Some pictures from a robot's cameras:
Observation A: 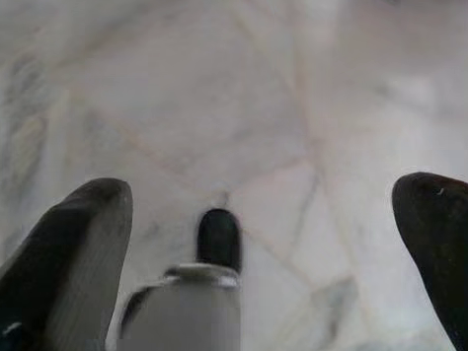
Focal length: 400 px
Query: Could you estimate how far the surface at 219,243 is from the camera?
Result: ~0.61 metres
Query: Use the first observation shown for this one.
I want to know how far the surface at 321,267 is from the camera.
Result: ~0.63 metres
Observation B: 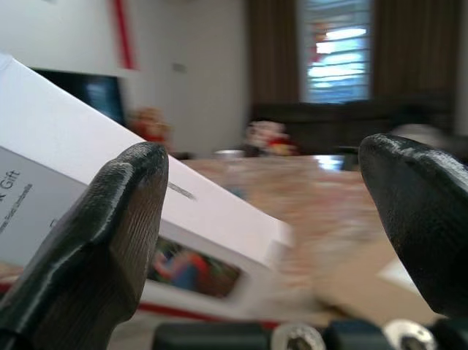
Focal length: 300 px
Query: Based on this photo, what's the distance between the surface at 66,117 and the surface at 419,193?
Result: ~0.17 metres
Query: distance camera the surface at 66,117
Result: ~0.17 metres
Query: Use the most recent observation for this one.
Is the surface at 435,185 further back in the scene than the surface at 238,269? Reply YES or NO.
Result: NO
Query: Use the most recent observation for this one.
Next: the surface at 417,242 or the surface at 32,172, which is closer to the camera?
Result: the surface at 417,242
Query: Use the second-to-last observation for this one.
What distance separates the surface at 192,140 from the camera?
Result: ~0.64 metres
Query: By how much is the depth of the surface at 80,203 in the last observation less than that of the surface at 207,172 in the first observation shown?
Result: 0.58 metres
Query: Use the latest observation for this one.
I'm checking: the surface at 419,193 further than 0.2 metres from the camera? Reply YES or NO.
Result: NO
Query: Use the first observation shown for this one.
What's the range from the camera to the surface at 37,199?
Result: ~0.64 metres
